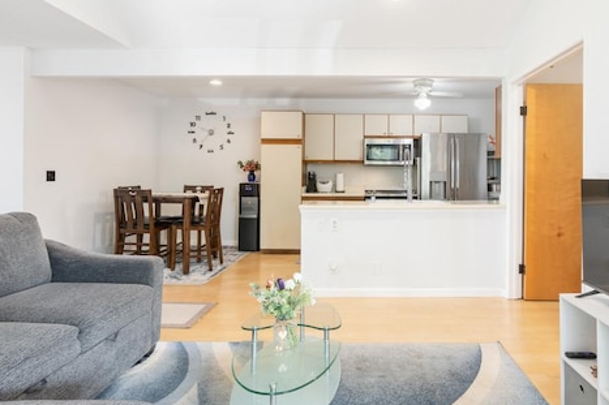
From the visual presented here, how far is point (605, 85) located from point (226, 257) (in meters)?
4.87

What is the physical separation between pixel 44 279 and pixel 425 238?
2.96 m

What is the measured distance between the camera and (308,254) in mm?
4027

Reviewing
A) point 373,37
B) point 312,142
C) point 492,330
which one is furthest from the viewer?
point 312,142

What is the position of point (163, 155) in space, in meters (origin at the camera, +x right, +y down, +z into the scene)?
(-2.21, -0.76, 6.86)

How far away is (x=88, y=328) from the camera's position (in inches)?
85.6

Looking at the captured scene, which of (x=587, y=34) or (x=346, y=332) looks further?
(x=346, y=332)

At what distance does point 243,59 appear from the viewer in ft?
13.2

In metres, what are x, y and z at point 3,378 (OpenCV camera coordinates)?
(-1.11, 0.65, 1.72)

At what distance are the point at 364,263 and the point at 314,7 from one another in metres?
2.35

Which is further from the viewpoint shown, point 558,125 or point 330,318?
point 558,125

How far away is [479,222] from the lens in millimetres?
3861

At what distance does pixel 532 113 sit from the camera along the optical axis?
3592mm

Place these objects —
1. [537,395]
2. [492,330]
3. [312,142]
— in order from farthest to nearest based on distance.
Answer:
[312,142], [492,330], [537,395]

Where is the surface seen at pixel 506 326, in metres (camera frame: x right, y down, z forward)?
(1.57, 0.96, 3.14)

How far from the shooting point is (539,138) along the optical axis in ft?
11.8

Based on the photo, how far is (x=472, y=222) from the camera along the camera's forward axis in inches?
152

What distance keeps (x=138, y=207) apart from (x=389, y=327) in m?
3.24

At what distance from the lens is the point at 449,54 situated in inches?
148

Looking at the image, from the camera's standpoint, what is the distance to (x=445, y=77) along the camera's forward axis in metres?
3.85

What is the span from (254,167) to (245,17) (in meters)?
3.08

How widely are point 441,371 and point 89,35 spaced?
3.87 meters
